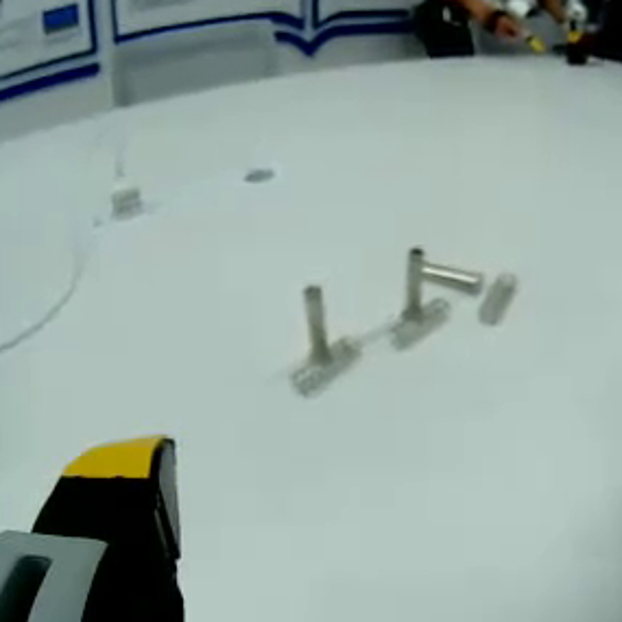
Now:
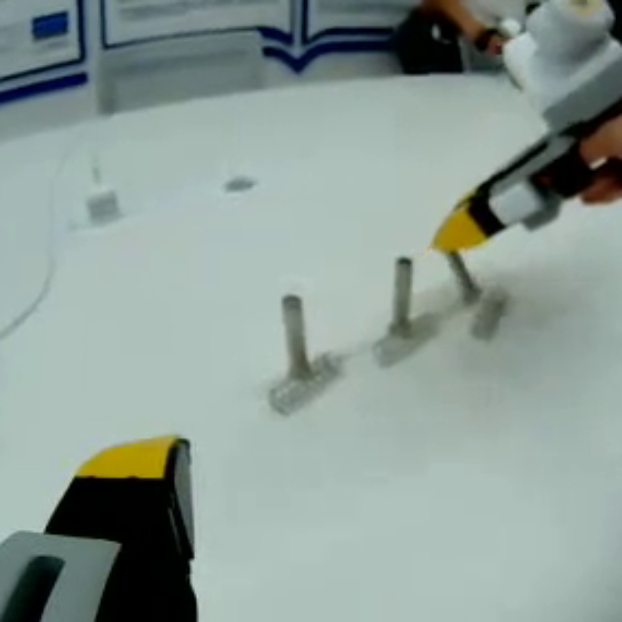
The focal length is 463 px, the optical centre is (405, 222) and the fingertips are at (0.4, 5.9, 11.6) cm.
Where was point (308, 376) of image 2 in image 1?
[328, 360]
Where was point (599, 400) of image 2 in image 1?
[600, 385]
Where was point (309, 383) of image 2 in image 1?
[328, 367]
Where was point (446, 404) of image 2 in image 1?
[456, 386]
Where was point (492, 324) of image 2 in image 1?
[500, 309]
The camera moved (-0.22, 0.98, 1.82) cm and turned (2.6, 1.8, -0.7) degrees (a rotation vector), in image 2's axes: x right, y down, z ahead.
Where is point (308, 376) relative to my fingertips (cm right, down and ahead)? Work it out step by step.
Same point in image 1: (328, 360)
Lens distortion: small
Corrected for the turn = (328, 360) rotated by (-2.6, -1.8, 0.7) degrees = (310, 383)
Shift in y = 383 - 376 = 7 px, too small to triangulate
Estimated depth ≈ 27.7 cm
Right of the camera ≈ -6.1 cm
Down from the camera ≈ 9.7 cm
From the fingertips = (right, down, depth) - fingertips = (-6.1, 9.7, 27.7) - (0.4, 5.9, 11.6) = (-6.5, 3.8, 16.1) cm
Would closing now pinch that exact spot? no
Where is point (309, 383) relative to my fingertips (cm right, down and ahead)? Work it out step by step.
Same point in image 1: (328, 367)
Lens distortion: small
Corrected for the turn = (328, 367) rotated by (-2.6, -1.8, 0.7) degrees = (310, 390)
Shift in y = 390 - 383 = 7 px, too small to triangulate
Estimated depth ≈ 27.2 cm
Right of the camera ≈ -6.0 cm
Down from the camera ≈ 10.0 cm
From the fingertips = (right, down, depth) - fingertips = (-6.0, 10.0, 27.2) - (0.4, 5.9, 11.6) = (-6.4, 4.1, 15.6) cm
Would closing now pinch that exact spot? no
